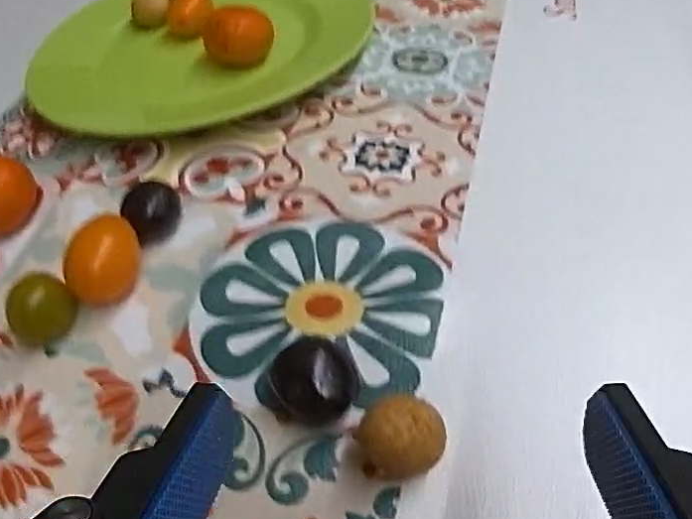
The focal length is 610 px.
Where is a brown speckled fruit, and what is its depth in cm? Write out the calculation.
Position in the image: (402, 430)
Edges: (362, 451), (442, 420)
Size in the image = √((442 - 362)² + (451 - 420)²) = 86 px
True size ≈ 2.4 cm
Distance from the camera = focal length × true size / size in the image = 610 × 2.4 / 86 = 17.0 cm
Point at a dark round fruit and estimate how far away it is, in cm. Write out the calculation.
Position in the image: (314, 380)
Edges: (269, 366), (358, 393)
Size in the image = √((358 - 269)² + (393 - 366)²) = 93 px
True size ≈ 2.9 cm
Distance from the camera = focal length × true size / size in the image = 610 × 2.9 / 93 = 19.0 cm
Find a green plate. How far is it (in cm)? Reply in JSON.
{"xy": [104, 75], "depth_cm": 32.8}
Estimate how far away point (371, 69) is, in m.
0.336
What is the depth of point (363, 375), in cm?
20.1
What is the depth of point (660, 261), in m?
0.239
